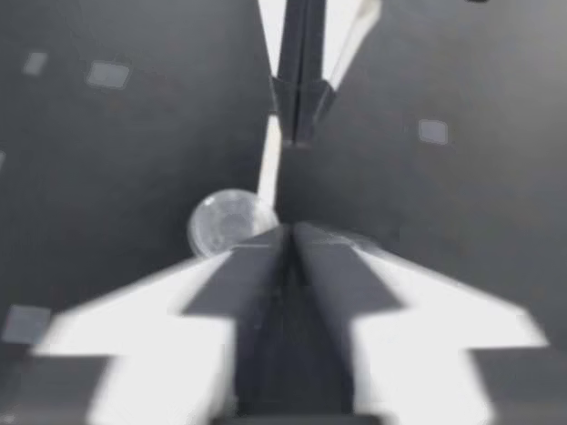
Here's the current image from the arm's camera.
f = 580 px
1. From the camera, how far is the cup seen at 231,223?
30.7 centimetres
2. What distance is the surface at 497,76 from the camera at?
41.7 centimetres
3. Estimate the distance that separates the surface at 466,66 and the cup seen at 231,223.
22.6 centimetres
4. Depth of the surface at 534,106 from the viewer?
40.7 centimetres
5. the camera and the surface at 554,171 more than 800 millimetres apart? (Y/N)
N
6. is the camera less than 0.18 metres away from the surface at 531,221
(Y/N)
N
